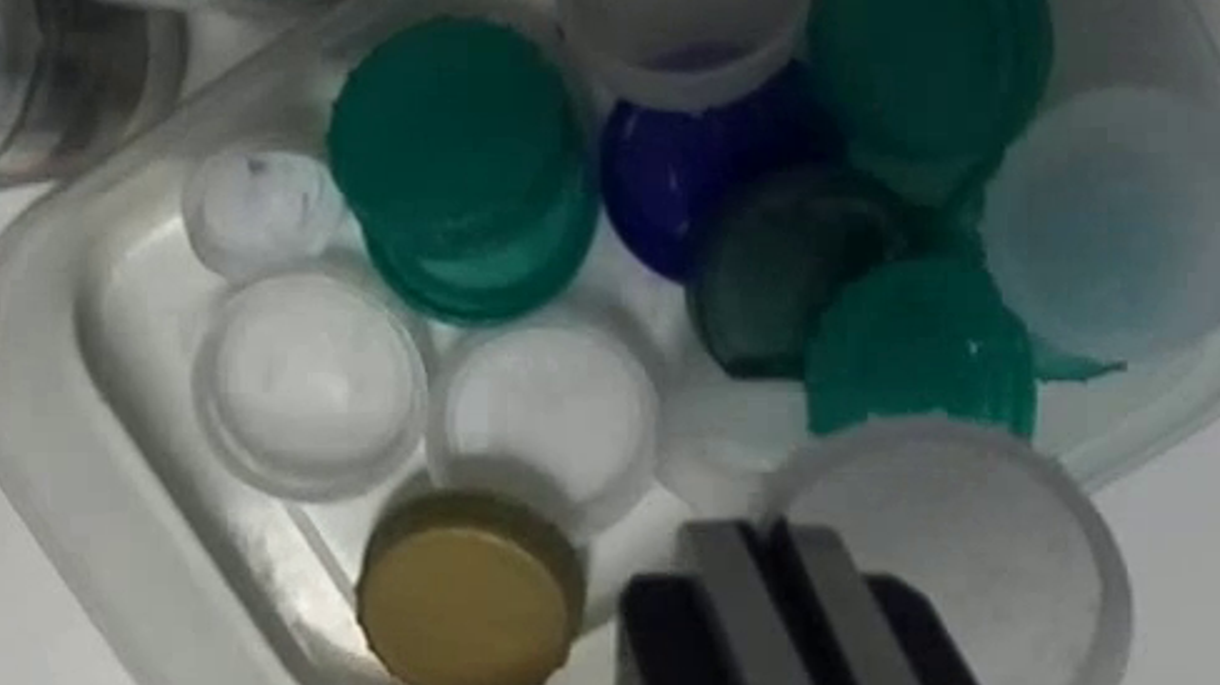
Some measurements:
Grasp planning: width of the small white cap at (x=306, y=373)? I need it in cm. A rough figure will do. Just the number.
4
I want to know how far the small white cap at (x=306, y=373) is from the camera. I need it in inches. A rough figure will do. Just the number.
12
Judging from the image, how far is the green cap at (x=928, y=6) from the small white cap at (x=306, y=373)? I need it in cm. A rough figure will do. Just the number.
12
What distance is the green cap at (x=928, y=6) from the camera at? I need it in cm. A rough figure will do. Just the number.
27
